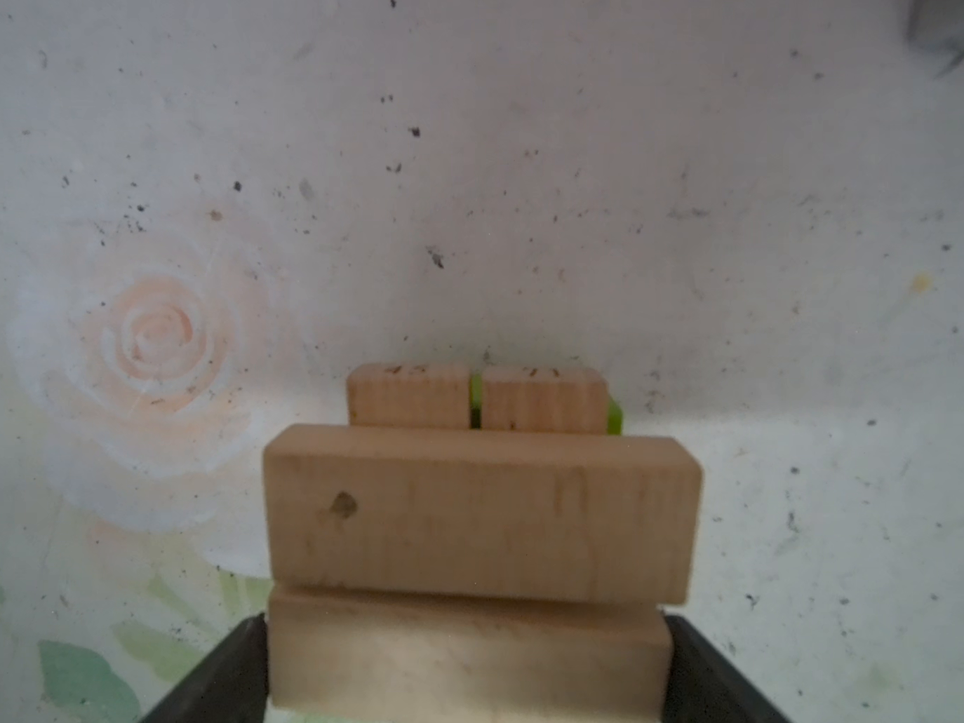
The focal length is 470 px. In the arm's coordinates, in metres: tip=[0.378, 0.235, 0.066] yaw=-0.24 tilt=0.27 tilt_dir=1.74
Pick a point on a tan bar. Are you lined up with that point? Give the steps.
Tan bar: pixel (465, 673)
Spot straight below the gripper: (457, 642)
Gap right in the picture ~ 0.002 m
Gap up in the picture ~ 0.000 m
Picture right, in the arm's axes = (cos(yaw), sin(yaw)) = (cos(-0.24), sin(-0.24)) = (0.971, -0.238)
Picture up, in the arm's axes = (-sin(yaw), cos(yaw)) = (0.238, 0.971)
Move = gap right * picture right + gap up * picture up = 0.002 * (0.971, -0.238) + 0.000 * (0.238, 0.971) = (0.002, 0.000) m
Goal = tip + move = (0.378, 0.235) + (0.002, 0.000) = (0.380, 0.235) m
Length of the move = sqrt(0.002**2 + 0.000**2) = 0.002 m
Lined up (within 0.02 m)? 0.002 < 0.02, so yes
